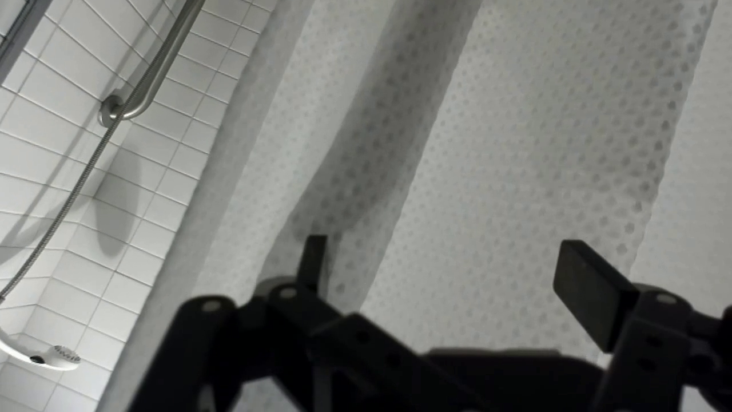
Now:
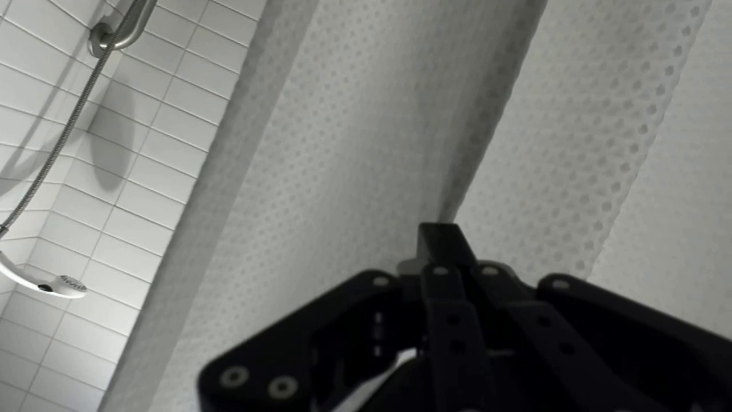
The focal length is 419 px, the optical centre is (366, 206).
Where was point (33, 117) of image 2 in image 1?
[40, 185]
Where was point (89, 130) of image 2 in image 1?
[95, 196]
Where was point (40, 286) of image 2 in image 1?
[32, 358]
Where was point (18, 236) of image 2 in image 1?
[15, 305]
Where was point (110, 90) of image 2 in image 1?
[118, 157]
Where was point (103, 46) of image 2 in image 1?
[112, 116]
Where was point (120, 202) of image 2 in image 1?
[121, 267]
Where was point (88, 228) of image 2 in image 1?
[87, 295]
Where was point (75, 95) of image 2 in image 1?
[83, 163]
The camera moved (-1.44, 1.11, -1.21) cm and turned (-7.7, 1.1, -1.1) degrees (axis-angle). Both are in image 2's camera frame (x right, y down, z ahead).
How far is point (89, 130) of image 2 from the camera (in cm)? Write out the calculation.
Same point in image 1: (95, 196)
Lens distortion: small
With the camera's turn undone = (95, 196) rotated by (7.7, -1.1, 1.1) degrees = (81, 133)
Disparity in x = 81 - 89 = -8 px, too small to triangulate
Depth ≈ 107.9 cm
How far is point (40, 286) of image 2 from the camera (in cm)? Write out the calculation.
Same point in image 1: (32, 358)
Lens distortion: small
With the camera's turn undone = (32, 358) rotated by (7.7, -1.1, 1.1) degrees = (29, 292)
Disparity in x = 29 - 40 = -11 px
Pixels from centre = 29 - 366 = -337 px
Depth = (focal length · move right - pixels from centre · move ahead) / disparity = (419 · (-1.44) - (-337) · (-1.21)) / (-11) = (-603.36 - 407.77) / (-11) = -1011.13 / (-11) = 91.9 cm
